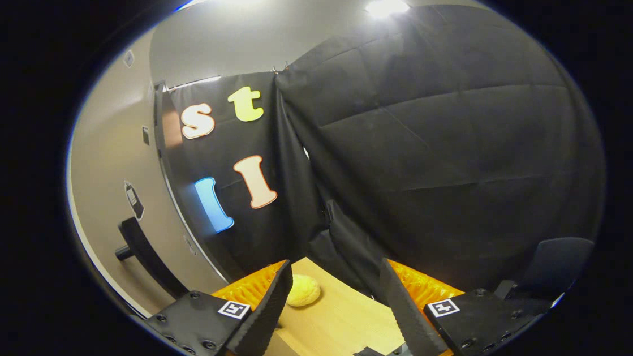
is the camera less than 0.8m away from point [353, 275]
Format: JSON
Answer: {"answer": false}
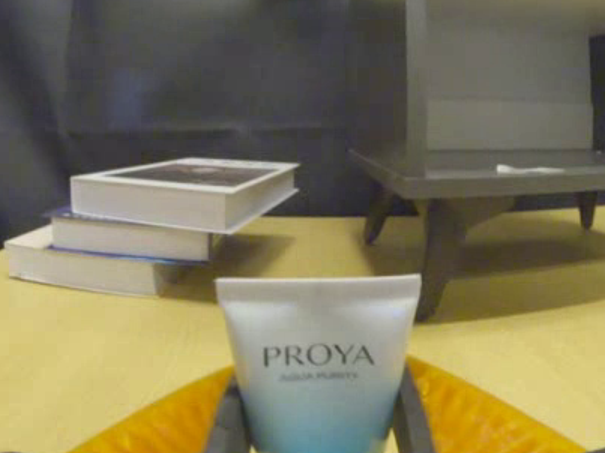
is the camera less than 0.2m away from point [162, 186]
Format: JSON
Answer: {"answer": false}
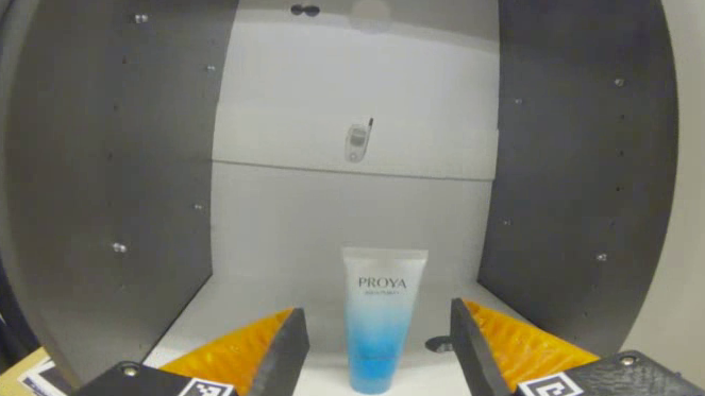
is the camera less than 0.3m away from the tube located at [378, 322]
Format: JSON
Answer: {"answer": true}
